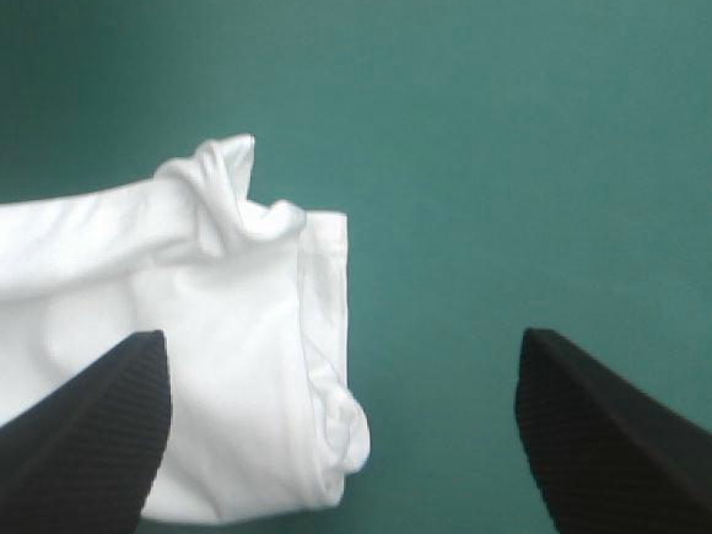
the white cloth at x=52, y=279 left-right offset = Left by 120 mm
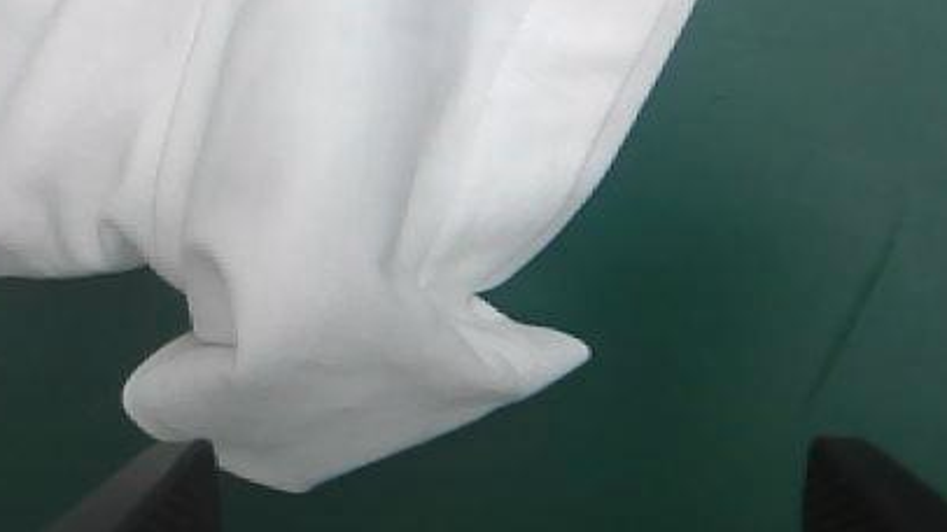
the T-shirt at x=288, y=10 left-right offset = Left by 39 mm
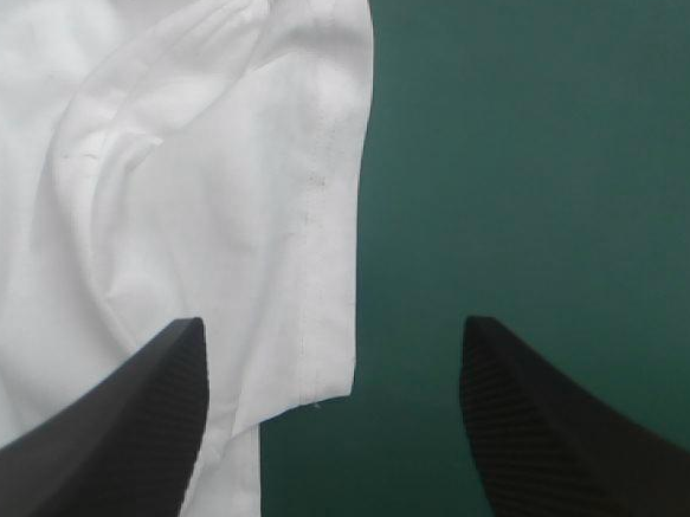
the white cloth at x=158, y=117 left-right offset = Left by 66 mm
